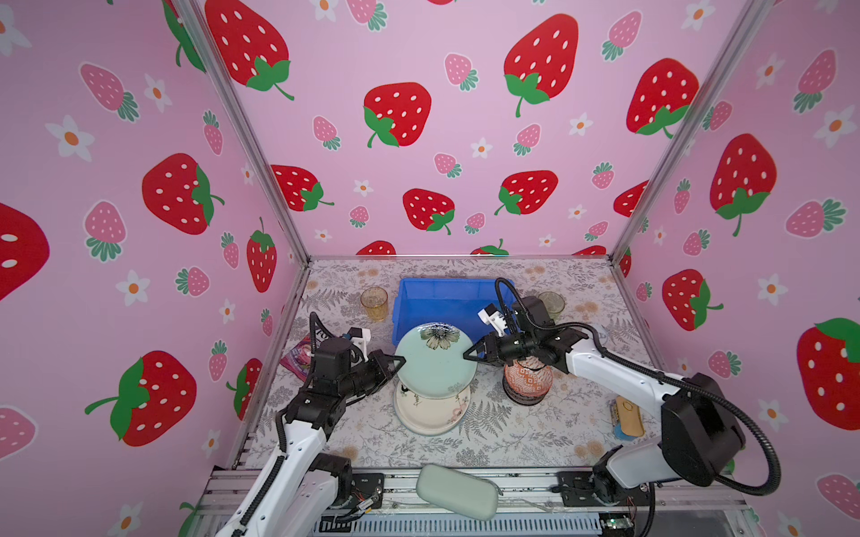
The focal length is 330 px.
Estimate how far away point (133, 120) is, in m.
0.58
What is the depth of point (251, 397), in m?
0.94
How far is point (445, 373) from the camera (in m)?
0.77
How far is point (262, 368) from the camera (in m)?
1.00
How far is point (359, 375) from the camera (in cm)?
66.8
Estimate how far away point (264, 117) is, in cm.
86.8
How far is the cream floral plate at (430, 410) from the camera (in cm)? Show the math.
Edges: (393, 407), (467, 413)
Physical size ≈ 19.4 cm
Apparent size = √((467 − 393)² + (413 − 407)²) = 74 px
Depth = focal length × physical size / apparent size = 330 × 19.4 / 74 = 86.5 cm
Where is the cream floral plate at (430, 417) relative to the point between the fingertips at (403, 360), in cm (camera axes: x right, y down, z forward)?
6.4, 16.0, 5.6
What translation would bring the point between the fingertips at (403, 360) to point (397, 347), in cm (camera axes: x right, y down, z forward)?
-1.5, -2.8, 1.3
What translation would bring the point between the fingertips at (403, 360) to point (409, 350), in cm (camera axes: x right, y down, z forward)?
1.2, -1.8, 2.8
